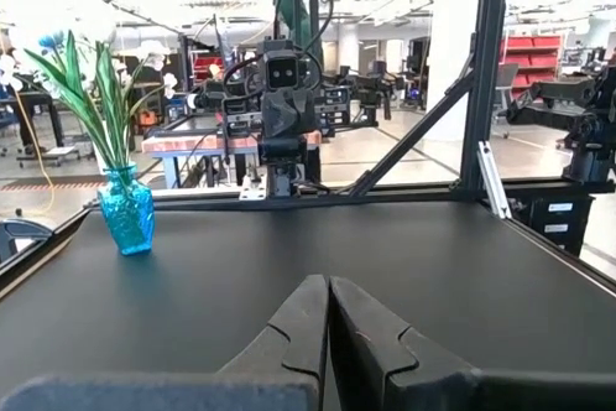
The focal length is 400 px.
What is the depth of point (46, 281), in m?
0.522
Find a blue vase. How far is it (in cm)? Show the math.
Position in the image: (124, 196)
Edge pixels: (119, 168), (136, 252)
Size in the image = √((136 - 119)² + (252 - 168)²) = 86 px
Real size ≈ 12.4 cm
Depth = focal length · real size / size in the image = 400 · 12.4 / 86 = 57.7 cm
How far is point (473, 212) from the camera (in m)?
0.692
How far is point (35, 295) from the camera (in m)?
0.489
